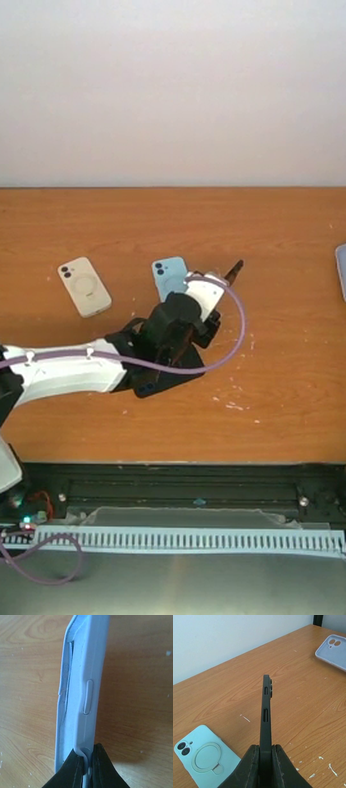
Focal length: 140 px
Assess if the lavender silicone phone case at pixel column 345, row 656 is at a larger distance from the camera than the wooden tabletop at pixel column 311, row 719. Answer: yes
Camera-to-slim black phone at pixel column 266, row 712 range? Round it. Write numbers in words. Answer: four inches
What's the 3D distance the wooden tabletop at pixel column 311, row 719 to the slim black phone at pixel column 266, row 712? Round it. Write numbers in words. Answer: eight inches
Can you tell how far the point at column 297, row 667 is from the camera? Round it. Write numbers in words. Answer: seventeen inches
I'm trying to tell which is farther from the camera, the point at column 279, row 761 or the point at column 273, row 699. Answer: the point at column 273, row 699
